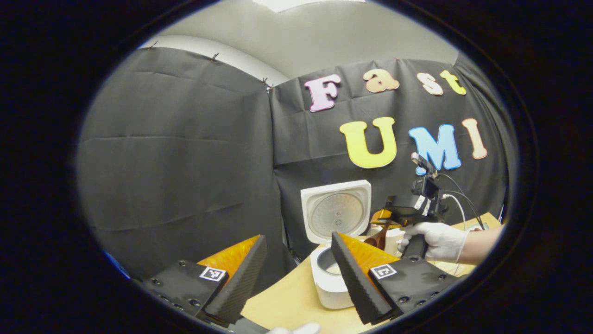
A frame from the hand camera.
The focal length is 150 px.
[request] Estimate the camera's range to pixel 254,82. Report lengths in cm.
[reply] 106
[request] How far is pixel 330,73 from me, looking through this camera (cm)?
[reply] 100
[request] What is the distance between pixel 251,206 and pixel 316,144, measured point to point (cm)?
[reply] 64
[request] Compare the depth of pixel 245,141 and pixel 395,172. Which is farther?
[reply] pixel 245,141
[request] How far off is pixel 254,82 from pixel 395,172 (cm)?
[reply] 137
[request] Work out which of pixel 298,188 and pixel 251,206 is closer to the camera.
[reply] pixel 251,206
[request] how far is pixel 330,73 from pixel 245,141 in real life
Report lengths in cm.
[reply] 96
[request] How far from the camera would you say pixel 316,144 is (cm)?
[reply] 102
